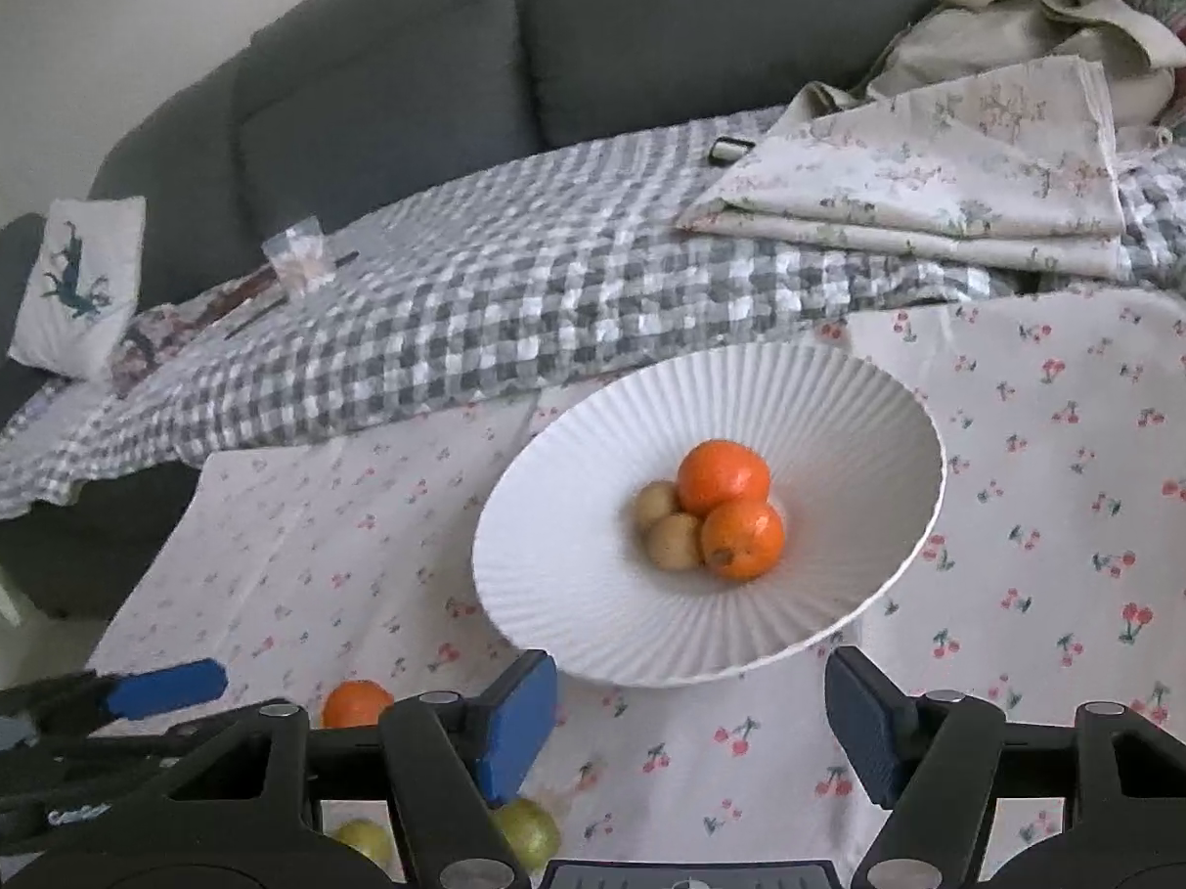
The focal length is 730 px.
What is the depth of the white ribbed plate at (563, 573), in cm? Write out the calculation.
Physical size ≈ 20.9 cm
Opposite edges: (479, 595), (937, 434)
Size in the image = sqrt((937 - 479)^2 + (595 - 434)^2) = 485 px
Distance from the camera = focal length * physical size / size in the image = 730 * 20.9 / 485 = 31.5 cm
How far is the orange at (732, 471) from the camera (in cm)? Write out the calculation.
Physical size ≈ 4.1 cm
Opposite edges: (677, 486), (765, 463)
Size in the image = sqrt((765 - 677)^2 + (486 - 463)^2) = 91 px
Distance from the camera = focal length * physical size / size in the image = 730 * 4.1 / 91 = 32.9 cm
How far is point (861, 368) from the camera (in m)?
0.351
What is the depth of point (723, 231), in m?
0.486
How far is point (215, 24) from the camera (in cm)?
104.6
